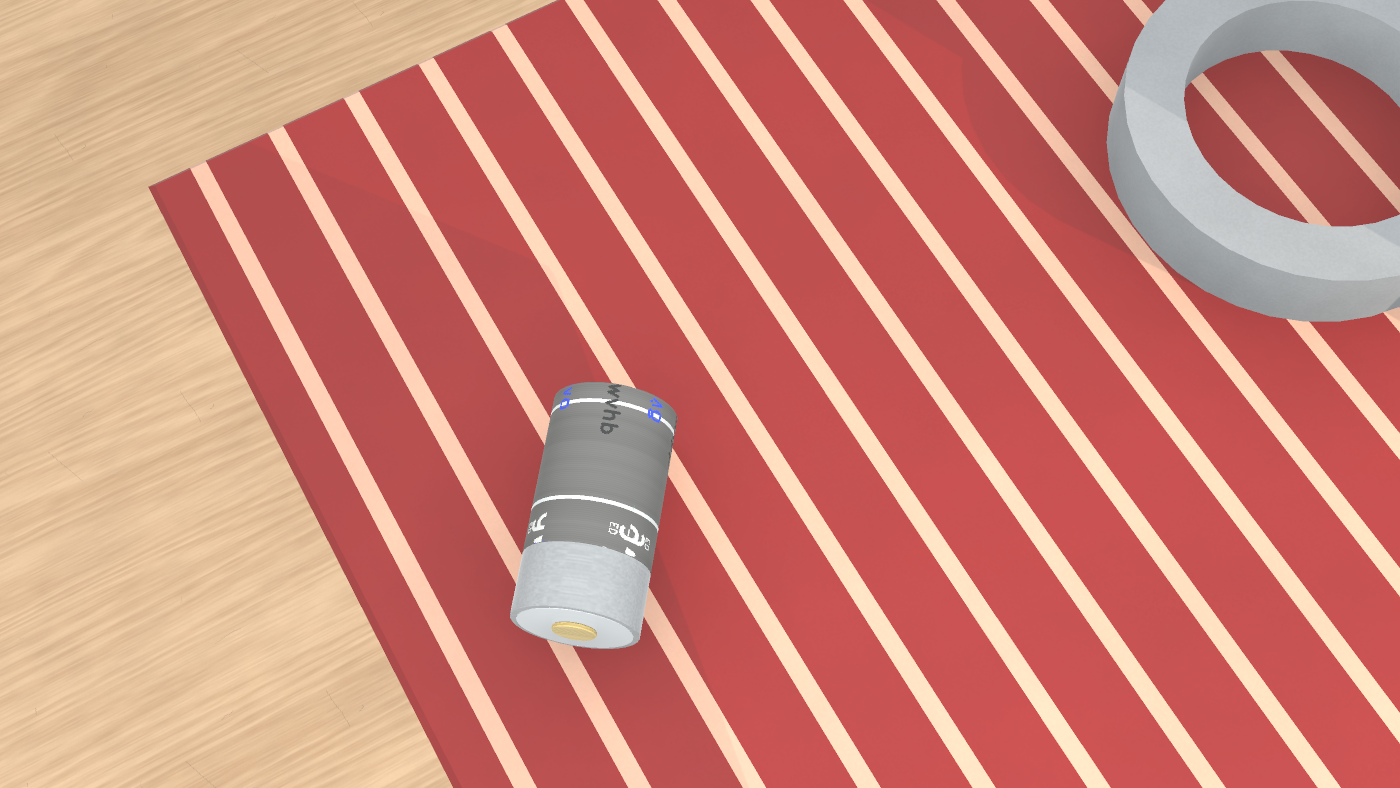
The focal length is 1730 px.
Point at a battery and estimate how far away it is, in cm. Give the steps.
Location: (595, 516)
Opposite edges: (571, 645), (617, 384)
Size in pixels = sqrt((617 - 571)^2 + (645 - 384)^2) = 265 px
Physical size: about 6.7 cm
Distance from the camera = focal length * physical size / size in pixels = 1730 * 6.7 / 265 = 43.7 cm
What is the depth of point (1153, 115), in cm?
48.7
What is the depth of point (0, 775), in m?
1.141
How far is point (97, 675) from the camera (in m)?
1.169
